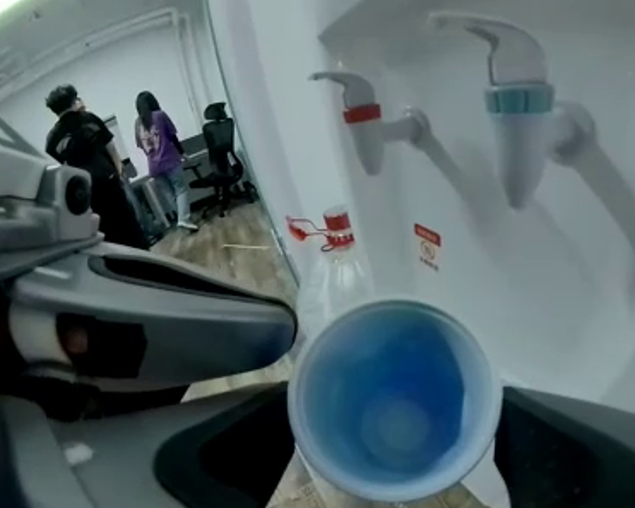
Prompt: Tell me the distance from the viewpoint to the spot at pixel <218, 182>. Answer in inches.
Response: 112 inches

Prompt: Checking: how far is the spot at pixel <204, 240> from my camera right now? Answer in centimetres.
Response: 235 centimetres

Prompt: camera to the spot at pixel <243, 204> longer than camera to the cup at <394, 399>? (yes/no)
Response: Yes

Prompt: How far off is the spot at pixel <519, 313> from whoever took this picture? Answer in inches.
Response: 6 inches

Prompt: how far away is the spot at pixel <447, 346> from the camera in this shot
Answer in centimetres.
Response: 8 centimetres

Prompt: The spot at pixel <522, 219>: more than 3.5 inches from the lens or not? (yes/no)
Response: Yes

